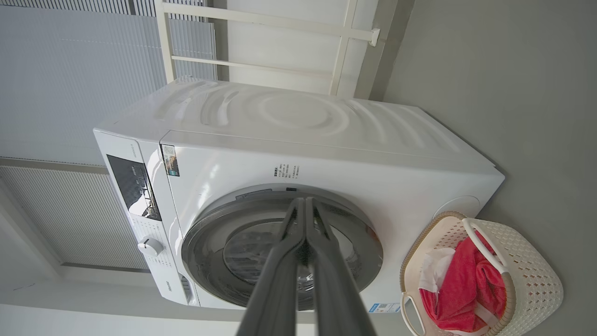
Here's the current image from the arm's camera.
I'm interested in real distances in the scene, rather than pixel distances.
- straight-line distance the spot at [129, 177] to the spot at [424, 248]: 67.7 centimeters
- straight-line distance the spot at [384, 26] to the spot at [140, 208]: 118.4 centimeters
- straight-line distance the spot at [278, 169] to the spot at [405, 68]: 88.9 centimeters
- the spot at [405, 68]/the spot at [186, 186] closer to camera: the spot at [186, 186]
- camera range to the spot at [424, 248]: 55.6 centimeters
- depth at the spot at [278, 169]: 43.9 centimeters
